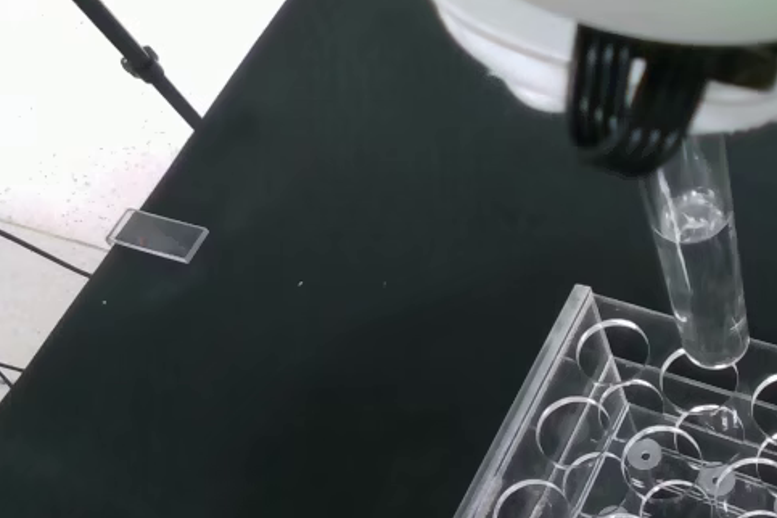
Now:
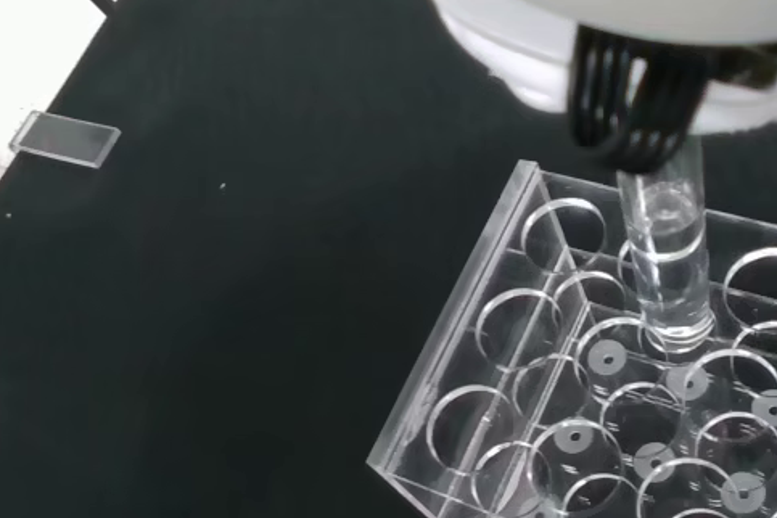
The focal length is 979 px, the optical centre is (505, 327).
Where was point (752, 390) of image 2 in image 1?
[774, 490]
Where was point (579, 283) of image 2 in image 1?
[621, 388]
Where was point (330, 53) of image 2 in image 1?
[400, 169]
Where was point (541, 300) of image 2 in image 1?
[588, 404]
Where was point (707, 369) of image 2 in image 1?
[735, 471]
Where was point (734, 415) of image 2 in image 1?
[758, 514]
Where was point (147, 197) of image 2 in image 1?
[232, 291]
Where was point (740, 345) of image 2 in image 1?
[764, 451]
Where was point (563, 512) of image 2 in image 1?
out of view
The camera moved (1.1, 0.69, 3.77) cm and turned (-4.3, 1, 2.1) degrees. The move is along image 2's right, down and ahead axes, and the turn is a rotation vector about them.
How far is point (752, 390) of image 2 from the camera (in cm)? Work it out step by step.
In image 1: (774, 490)
Lens distortion: small
Corrected for the turn = (774, 490) rotated by (4.3, -1, -2.1) degrees = (758, 405)
Shift in y = 405 - 390 = 15 px
Pixels from centre = 405 - 327 = 78 px
Depth = (focal length · move down - pixels from centre · move ahead) / shift = (979 · 0.69 - 78 · 3.77) / 15 = (675.51 - 294.06) / 15 = 381.45 / 15 = 25.4 cm
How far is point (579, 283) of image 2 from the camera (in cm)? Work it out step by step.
In image 1: (621, 388)
Lens distortion: small
Corrected for the turn = (621, 388) rotated by (4.3, -1, -2.1) degrees = (604, 310)
Shift in y = 310 - 283 = 27 px
Pixels from centre = 310 - 327 = -17 px
Depth = (focal length · move down - pixels from centre · move ahead) / shift = (979 · 0.69 - (-17) · 3.77) / 27 = (675.51 - (-64.09)) / 27 = 739.6 / 27 = 27.4 cm
